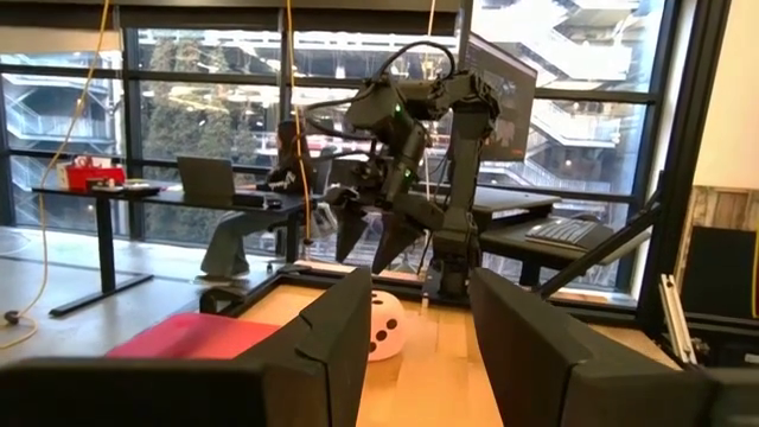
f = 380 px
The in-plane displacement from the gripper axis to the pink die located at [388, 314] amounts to 0.2 inches to the left and 9.9 inches down.
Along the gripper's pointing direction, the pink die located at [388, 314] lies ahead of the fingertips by 14.0 inches.
